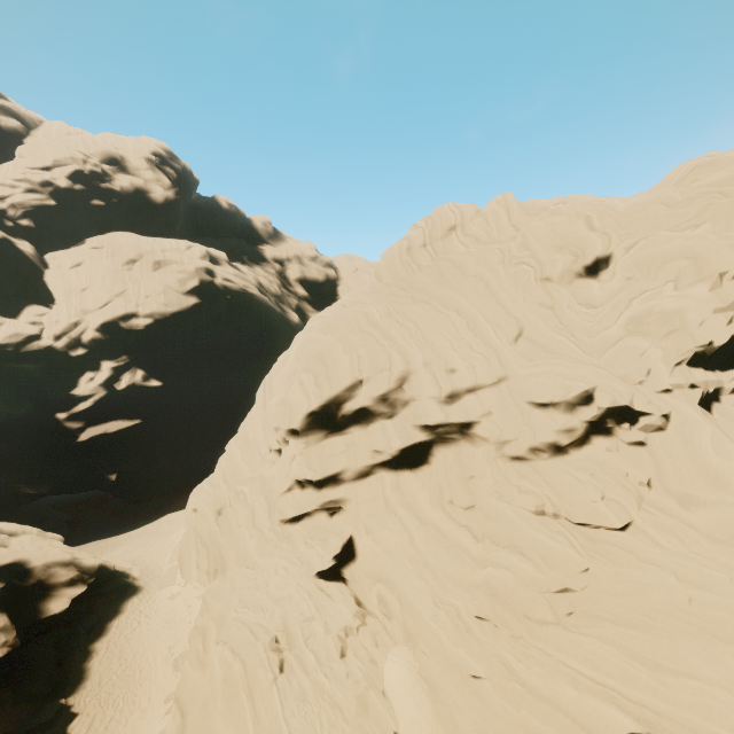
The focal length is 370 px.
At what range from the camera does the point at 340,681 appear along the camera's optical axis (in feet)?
54.3

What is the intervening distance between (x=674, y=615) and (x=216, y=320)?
205 feet

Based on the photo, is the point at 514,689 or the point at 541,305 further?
the point at 541,305

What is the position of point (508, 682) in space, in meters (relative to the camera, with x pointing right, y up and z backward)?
(6.01, -13.41, -15.58)

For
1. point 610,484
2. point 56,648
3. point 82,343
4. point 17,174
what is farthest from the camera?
point 17,174

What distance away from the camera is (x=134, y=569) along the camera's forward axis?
109 feet

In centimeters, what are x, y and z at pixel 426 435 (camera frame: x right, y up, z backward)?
(383, -443, -2381)

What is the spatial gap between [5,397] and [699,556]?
68209 mm

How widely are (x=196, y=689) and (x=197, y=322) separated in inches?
2028

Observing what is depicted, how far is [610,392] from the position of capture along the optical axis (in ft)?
66.4

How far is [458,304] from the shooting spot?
28219 millimetres

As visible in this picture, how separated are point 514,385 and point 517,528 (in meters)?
8.41

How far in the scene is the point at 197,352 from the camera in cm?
5944

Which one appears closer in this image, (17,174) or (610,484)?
(610,484)

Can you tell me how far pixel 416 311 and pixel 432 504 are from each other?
44.6 ft

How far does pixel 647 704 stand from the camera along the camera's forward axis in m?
13.0

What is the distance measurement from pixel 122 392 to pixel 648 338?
61308 millimetres

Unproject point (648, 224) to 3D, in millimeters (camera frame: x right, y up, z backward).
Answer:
(19120, 9696, -24922)

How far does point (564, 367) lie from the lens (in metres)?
22.5

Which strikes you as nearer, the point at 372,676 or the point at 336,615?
the point at 372,676

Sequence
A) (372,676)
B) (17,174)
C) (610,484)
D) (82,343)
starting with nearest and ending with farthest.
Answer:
(372,676) < (610,484) < (82,343) < (17,174)

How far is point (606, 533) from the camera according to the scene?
1897 centimetres

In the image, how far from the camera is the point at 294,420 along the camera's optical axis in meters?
26.1
